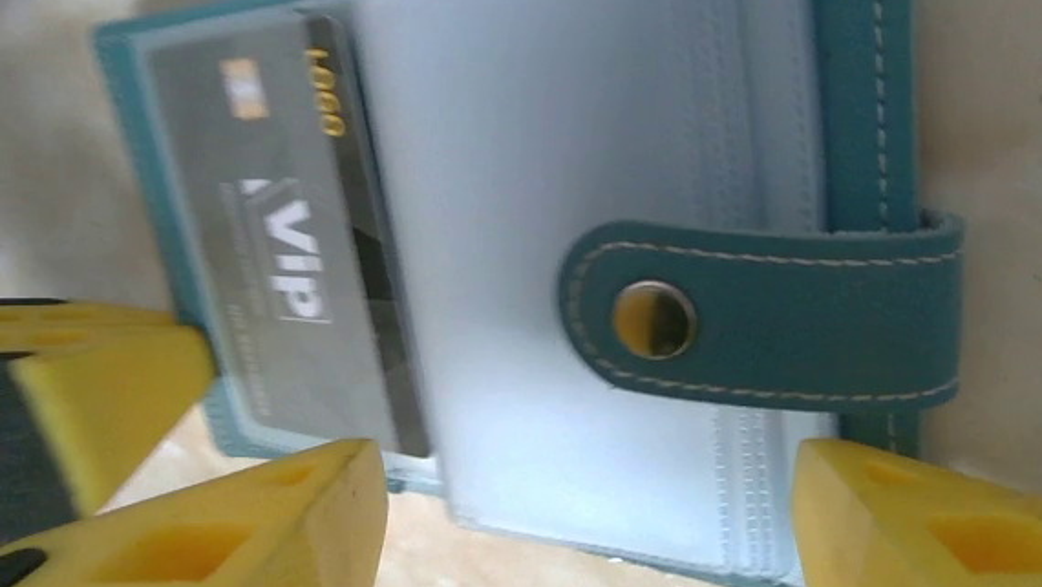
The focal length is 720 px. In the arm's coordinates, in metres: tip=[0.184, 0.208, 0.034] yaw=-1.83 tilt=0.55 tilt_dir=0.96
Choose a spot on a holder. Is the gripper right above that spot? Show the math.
Holder: pixel (860, 30)
Spot straight below the gripper: (641, 415)
Error right in the image ~ 0.025 m
Error up in the image ~ 0.056 m
Image right, in the arm's axes = (cos(yaw), sin(yaw)) = (cos(-1.83), sin(-1.83)) = (-0.256, -0.967)
Image up, in the arm's axes = (-sin(yaw), cos(yaw)) = (0.967, -0.256)
Move = error right * image right + error up * image up = 0.025 * (-0.256, -0.967) + 0.056 * (0.967, -0.256) = (0.048, -0.039) m
Goal = tip + move = (0.184, 0.208) + (0.048, -0.039) = (0.232, 0.169) m
Length of the move = sqrt(0.048**2 + (-0.039)**2) = 0.062 m
Lined up (within 0.02 m)? 0.062 >= 0.02, so no
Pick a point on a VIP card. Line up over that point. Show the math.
VIP card: pixel (275, 231)
Spot straight below the gripper: (641, 415)
Error right in the image ~ -0.079 m
Error up in the image ~ 0.016 m
Image right, in the arm's axes = (cos(yaw), sin(yaw)) = (cos(-1.83), sin(-1.83)) = (-0.256, -0.967)
Image up, in the arm's axes = (-sin(yaw), cos(yaw)) = (0.967, -0.256)
Move = error right * image right + error up * image up = -0.079 * (-0.256, -0.967) + 0.016 * (0.967, -0.256) = (0.036, 0.072) m
Goal = tip + move = (0.184, 0.208) + (0.036, 0.072) = (0.220, 0.280) m
Length of the move = sqrt(0.036**2 + 0.072**2) = 0.080 m
Lined up to begin with (within 0.02 m)? 0.080 >= 0.02, so no
